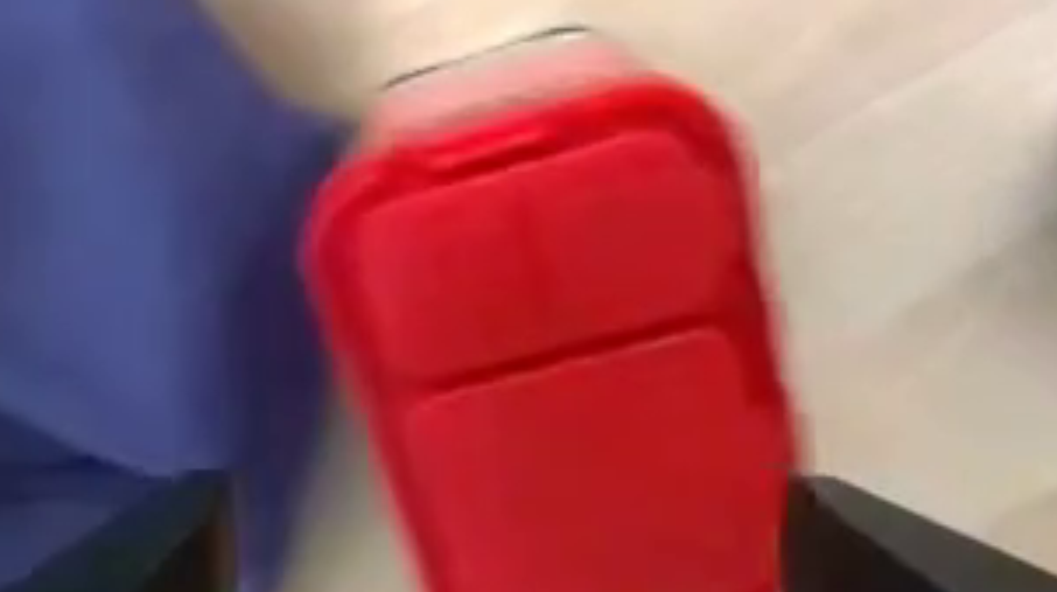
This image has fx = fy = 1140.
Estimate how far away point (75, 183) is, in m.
0.16
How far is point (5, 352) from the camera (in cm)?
16.8
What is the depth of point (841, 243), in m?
0.21
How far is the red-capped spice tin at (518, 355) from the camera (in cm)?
13.6
